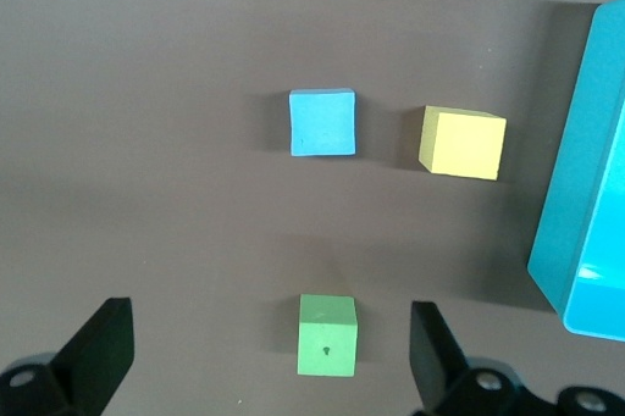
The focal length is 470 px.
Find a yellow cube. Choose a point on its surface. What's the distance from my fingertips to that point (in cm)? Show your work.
Where the fingertips would meet: pixel (275, 311), depth: about 16.4 cm
Yellow cube: pixel (463, 140), depth: about 44.5 cm
Ahead = object depth - fingertip depth = 44.5 - 16.4 = 28.1 cm
Right of the fingertips: about 15.8 cm
Down from the fingertips: about -5.9 cm
Straight-line distance = sqrt(ahead^2 + right^2 + down^2) = sqrt(28.1^2 + 15.8^2 + (-5.9)^2) = 32.8 cm
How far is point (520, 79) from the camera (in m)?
0.495
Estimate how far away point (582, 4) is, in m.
0.481
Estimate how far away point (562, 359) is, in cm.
54.8
